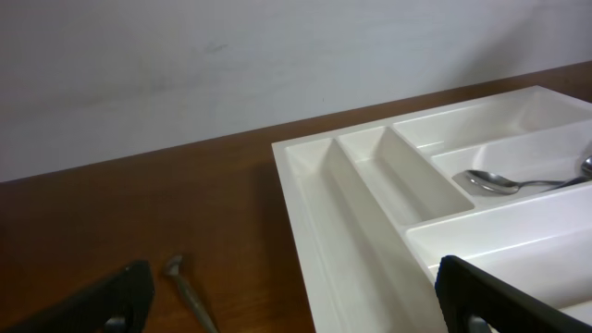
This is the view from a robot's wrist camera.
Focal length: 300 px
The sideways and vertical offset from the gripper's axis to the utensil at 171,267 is 13 cm to the left and 17 cm down.
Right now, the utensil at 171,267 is 27 cm from the gripper tips.
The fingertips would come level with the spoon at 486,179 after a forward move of 25 cm.
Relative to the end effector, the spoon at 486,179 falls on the right.
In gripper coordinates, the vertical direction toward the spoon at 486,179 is down.
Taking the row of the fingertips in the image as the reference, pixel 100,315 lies below it.
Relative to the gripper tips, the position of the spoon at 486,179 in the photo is higher.
